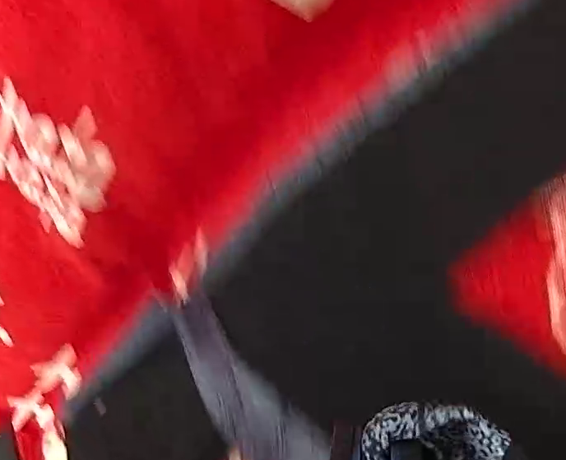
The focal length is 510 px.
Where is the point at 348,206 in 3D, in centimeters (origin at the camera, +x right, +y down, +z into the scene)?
(4.4, -1.6, 34.3)

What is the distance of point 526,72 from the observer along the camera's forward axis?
0.260m

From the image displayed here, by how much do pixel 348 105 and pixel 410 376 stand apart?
0.201 meters

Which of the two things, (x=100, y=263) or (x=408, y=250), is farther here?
(x=100, y=263)

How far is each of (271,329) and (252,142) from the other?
0.541ft

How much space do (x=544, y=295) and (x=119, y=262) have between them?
18.38 inches

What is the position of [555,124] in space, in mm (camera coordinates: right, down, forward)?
(142, -61, 239)

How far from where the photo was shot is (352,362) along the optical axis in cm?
30.2

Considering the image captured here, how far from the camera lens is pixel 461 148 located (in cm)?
28.3

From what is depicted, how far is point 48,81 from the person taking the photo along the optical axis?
38.6 cm

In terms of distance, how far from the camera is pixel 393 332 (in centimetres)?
28.5

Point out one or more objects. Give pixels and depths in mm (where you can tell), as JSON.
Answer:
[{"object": "grey waistband fabric", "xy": [448, 432]}, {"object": "black leg", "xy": [465, 210], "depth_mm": 271}]

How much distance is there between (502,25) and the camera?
279mm

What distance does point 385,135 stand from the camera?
0.332 m

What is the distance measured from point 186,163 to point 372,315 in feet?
0.791

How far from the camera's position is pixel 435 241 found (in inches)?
11.04

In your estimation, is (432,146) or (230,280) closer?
(432,146)

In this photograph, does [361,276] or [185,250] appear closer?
[361,276]
